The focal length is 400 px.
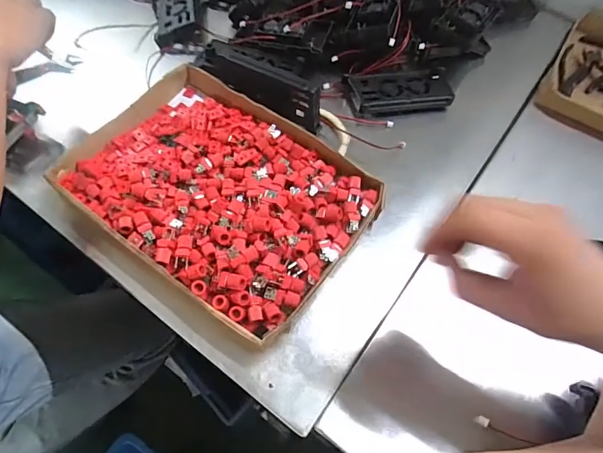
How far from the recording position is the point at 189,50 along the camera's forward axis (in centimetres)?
62.9

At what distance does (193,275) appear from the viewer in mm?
389

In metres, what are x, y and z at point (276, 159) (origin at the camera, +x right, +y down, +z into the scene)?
(-0.030, -0.079, 0.474)

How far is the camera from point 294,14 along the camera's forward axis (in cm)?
58.9

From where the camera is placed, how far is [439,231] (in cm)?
28.1

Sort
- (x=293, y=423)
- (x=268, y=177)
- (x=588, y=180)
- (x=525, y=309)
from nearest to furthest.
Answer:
(x=525, y=309) < (x=293, y=423) < (x=268, y=177) < (x=588, y=180)

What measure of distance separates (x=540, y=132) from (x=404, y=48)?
0.335m

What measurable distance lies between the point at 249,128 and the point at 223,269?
193 mm

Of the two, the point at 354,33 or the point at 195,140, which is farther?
the point at 354,33

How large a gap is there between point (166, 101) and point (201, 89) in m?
0.049

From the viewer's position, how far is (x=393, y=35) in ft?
1.819

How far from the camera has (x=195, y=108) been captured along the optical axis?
0.523 m

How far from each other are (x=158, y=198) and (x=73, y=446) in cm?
90.9

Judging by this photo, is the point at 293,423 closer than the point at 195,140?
Yes

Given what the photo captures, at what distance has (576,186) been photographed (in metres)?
0.687

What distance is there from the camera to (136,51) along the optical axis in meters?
0.628

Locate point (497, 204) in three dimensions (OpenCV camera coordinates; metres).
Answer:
(0.126, -0.014, 0.257)

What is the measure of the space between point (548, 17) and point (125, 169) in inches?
29.42

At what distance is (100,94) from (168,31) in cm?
14.3

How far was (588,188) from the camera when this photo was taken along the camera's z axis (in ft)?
2.193

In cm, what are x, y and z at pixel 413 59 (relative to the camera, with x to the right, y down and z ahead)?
(17.2, -25.7, 61.8)

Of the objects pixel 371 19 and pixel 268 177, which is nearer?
pixel 268 177

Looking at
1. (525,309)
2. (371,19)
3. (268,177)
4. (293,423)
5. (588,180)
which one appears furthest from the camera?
(588,180)
